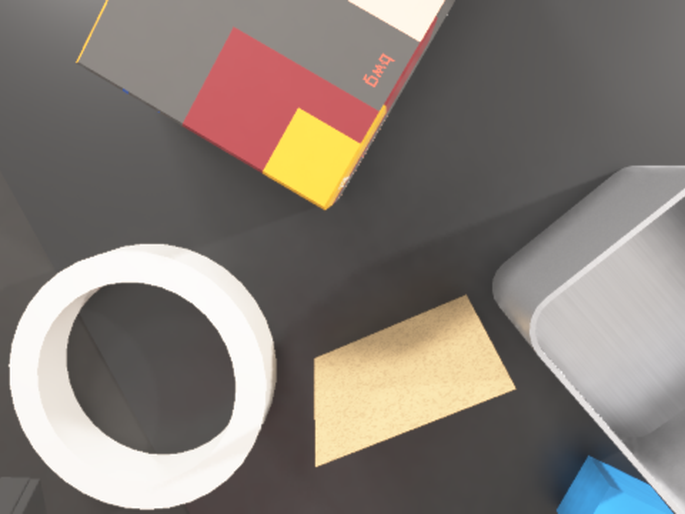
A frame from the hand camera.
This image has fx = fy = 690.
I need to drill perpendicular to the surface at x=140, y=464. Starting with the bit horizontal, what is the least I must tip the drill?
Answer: roughly 0 degrees
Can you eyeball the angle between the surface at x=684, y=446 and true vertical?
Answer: roughly 0 degrees
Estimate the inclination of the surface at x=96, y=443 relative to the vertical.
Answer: roughly 0 degrees
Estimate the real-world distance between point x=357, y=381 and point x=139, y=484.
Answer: roughly 9.3 centimetres
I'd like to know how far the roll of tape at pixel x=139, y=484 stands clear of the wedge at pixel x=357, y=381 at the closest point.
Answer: roughly 1.5 centimetres
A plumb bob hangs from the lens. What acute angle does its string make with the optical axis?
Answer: roughly 8 degrees
